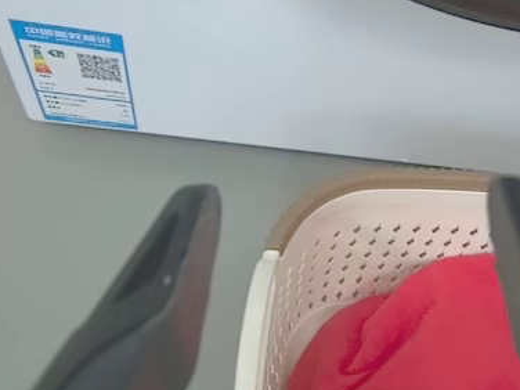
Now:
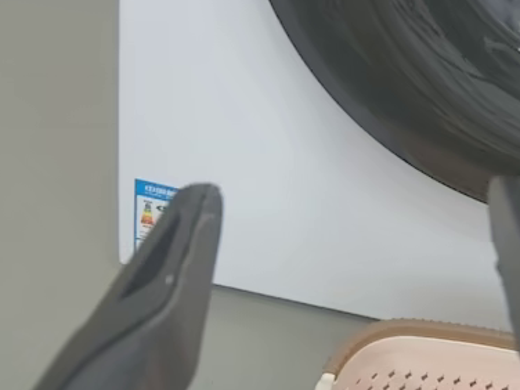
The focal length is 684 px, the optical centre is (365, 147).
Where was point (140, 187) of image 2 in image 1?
[20, 29]
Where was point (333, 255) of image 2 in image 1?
[282, 86]
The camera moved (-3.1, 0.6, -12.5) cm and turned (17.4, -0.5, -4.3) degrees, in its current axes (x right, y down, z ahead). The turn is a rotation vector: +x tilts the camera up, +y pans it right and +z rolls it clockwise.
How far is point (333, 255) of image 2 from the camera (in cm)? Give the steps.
Same point in image 1: (282, 86)
Lens distortion: small
Corrected for the turn = (282, 86) rotated by (-17.4, 0.5, 4.3) degrees = (284, 290)
Parallax in x = 284 - 333 = -49 px
Pixels from centre = 284 - 365 = -81 px
Depth = (focal length · move right - pixels from centre · move ahead) / parallax = (684 · (-3.1) - (-81) · (-12.5)) / (-49) = (-2120.4 - 1012.5) / (-49) = -3132.9 / (-49) = 63.9 cm
